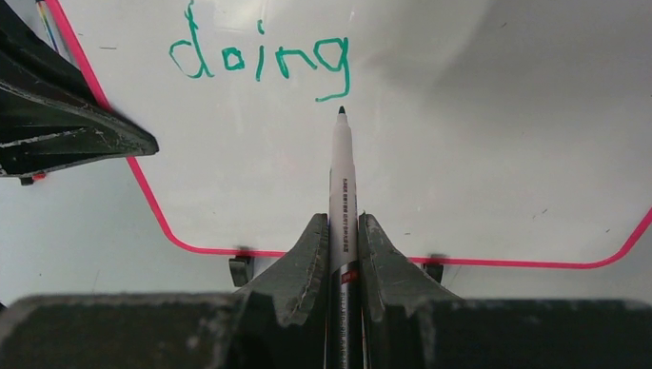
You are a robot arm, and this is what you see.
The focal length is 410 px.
Checking the spot at pixel x=183, y=157 against the spot at pixel x=273, y=98, the one with less depth is the spot at pixel x=273, y=98.
The spot at pixel x=179, y=122 lies at roughly 24.8 centimeters from the camera.
Between the spot at pixel x=611, y=244 and the spot at pixel x=453, y=18, the one that comes first in depth is the spot at pixel x=453, y=18.
From the viewpoint of this photo, the spot at pixel x=148, y=32 is 20.9 centimeters away.
The depth at the spot at pixel x=601, y=57 is 19.1 centimeters.
